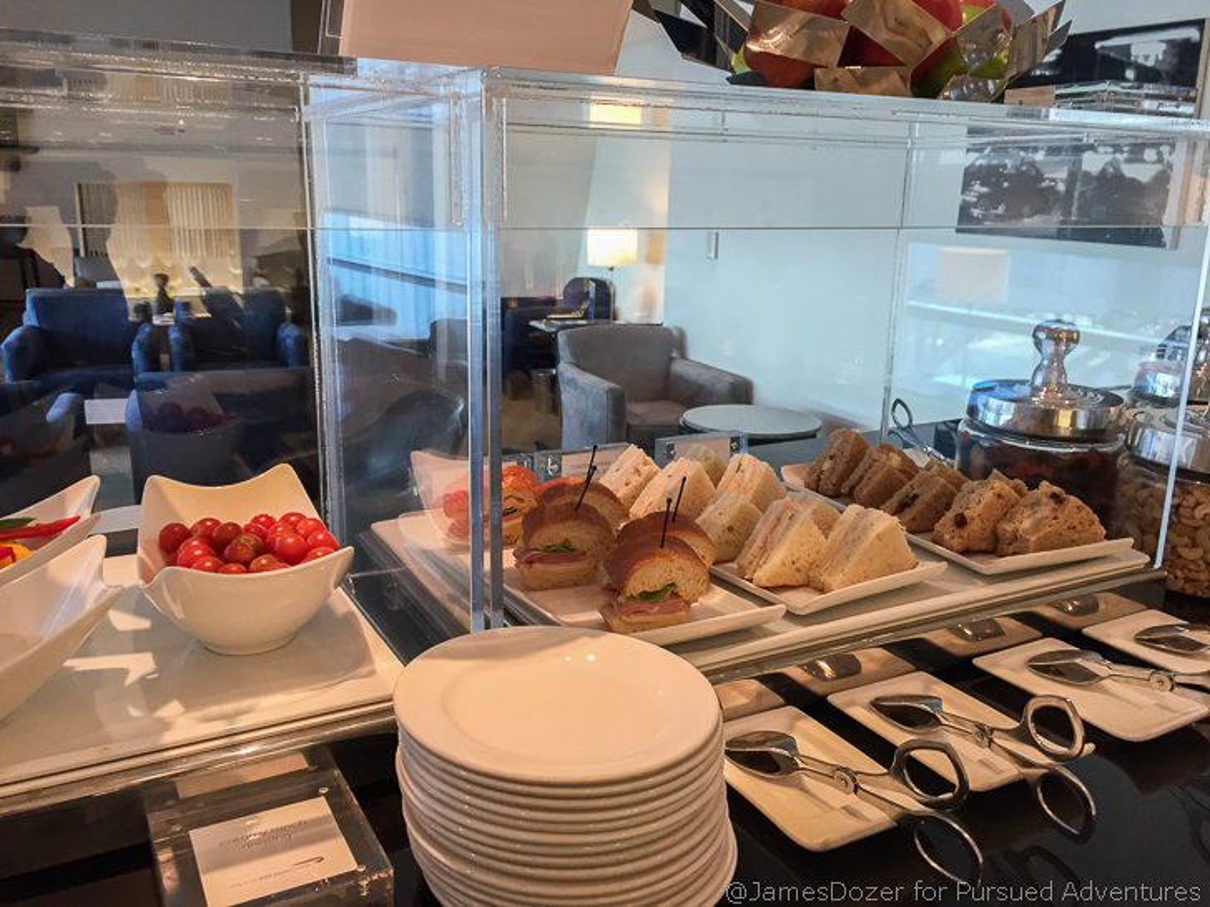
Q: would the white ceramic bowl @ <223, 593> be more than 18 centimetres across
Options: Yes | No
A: No
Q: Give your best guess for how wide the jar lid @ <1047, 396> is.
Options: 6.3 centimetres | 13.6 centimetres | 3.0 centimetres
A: 13.6 centimetres
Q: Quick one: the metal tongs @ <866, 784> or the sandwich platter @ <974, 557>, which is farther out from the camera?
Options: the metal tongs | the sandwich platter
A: the sandwich platter
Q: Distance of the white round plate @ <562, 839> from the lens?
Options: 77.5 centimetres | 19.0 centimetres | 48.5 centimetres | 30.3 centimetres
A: 77.5 centimetres
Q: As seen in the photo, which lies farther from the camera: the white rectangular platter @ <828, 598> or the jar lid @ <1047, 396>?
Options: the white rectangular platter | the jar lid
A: the jar lid
